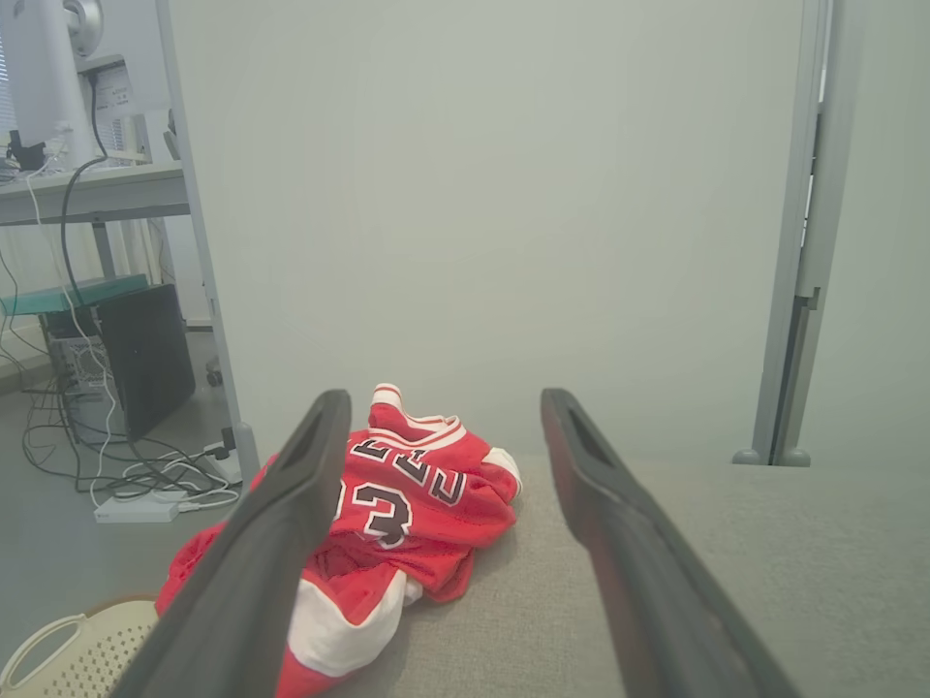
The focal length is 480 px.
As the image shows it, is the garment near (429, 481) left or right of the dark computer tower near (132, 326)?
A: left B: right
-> B
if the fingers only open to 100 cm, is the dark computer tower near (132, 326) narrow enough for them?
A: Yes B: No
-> A
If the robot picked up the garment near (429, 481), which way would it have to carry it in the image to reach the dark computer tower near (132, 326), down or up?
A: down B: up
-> B
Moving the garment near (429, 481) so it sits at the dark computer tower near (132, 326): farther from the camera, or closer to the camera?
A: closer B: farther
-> B
